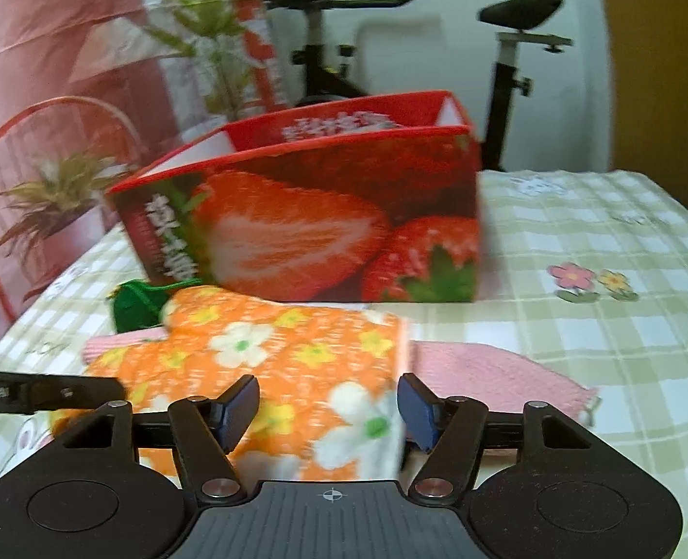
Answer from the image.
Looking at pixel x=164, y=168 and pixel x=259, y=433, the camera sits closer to pixel x=259, y=433.
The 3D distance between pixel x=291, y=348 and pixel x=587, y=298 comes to nine inches.
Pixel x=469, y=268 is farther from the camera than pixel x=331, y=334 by two inches.
